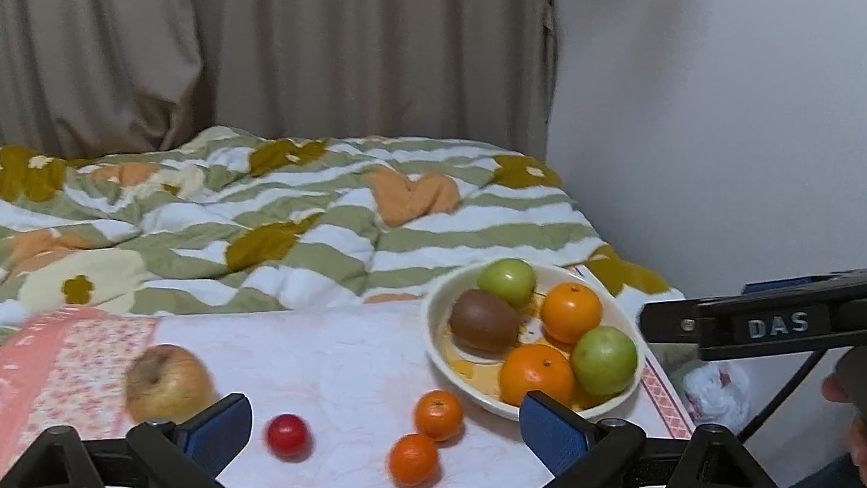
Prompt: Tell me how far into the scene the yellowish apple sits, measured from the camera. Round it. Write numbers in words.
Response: Eleven inches.

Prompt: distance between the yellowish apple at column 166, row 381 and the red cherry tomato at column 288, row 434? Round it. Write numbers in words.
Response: Four inches.

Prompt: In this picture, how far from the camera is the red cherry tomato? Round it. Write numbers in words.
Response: Twelve inches.

